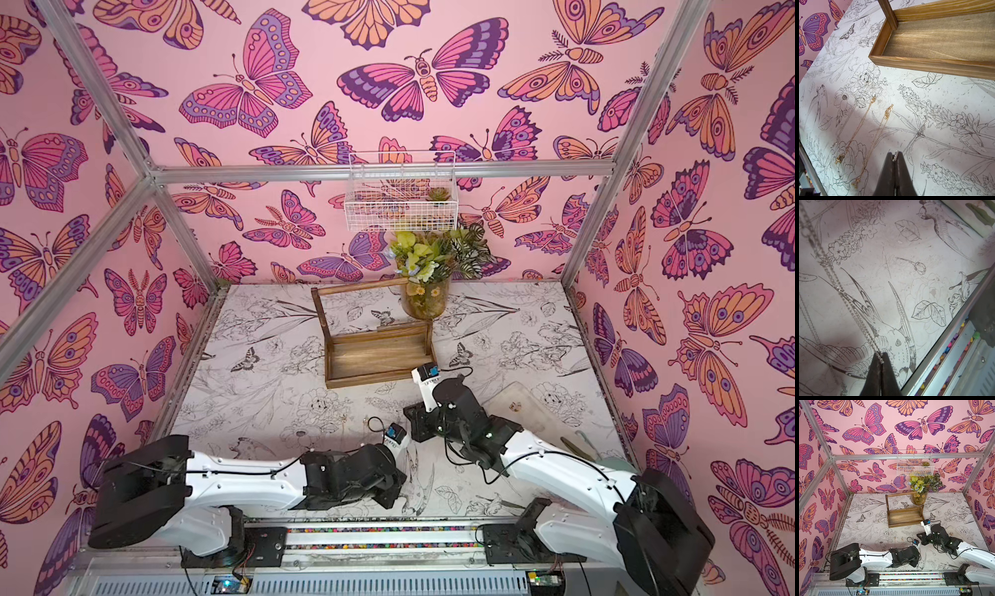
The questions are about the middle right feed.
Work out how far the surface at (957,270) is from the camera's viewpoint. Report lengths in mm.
222 millimetres

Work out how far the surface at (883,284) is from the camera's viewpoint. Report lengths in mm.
148 millimetres

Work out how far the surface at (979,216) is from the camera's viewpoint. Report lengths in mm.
264 millimetres

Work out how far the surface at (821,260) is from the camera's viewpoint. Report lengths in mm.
114 millimetres

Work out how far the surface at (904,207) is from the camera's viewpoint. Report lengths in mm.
181 millimetres

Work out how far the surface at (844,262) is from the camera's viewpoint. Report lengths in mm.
126 millimetres

